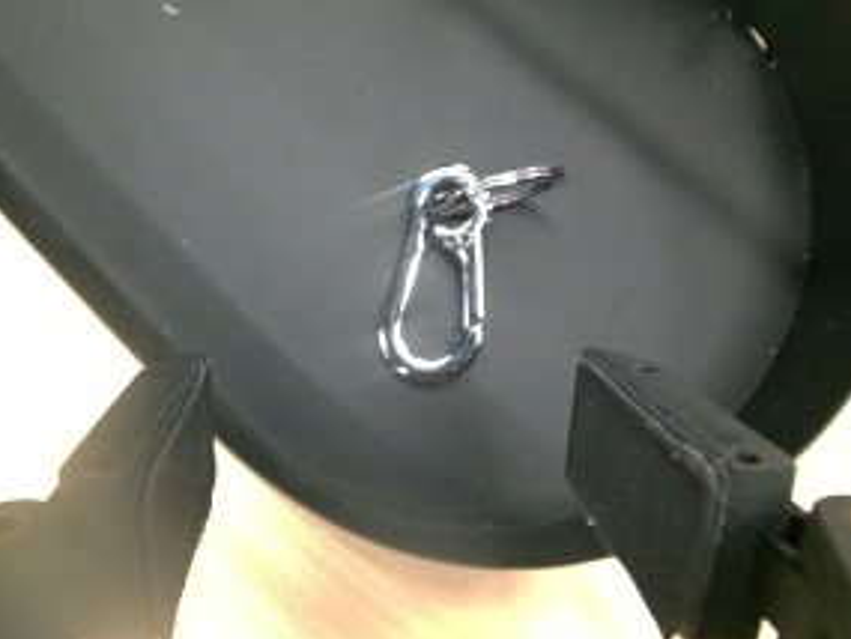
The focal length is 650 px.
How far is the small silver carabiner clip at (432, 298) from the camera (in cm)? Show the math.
Actual size ≈ 5.1 cm
Opposite edges: (397, 371), (491, 177)
Apparent size = √((491 - 397)² + (371 - 177)²) = 216 px
Depth = focal length × actual size / apparent size = 650 × 5.1 / 216 = 15.3 cm
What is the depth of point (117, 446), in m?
0.073
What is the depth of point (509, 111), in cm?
15.3
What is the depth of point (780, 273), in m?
0.147
